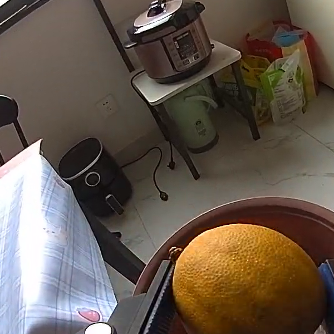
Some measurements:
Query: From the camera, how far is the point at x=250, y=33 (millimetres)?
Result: 1614 mm.
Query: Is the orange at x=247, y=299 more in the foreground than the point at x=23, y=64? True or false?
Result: True.
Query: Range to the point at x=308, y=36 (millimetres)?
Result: 1387 mm.
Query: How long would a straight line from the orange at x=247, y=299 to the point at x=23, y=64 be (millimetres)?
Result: 1494 mm.
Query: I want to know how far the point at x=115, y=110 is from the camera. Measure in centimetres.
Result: 162.8 cm.
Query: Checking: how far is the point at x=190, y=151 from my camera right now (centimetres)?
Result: 157.8 cm.
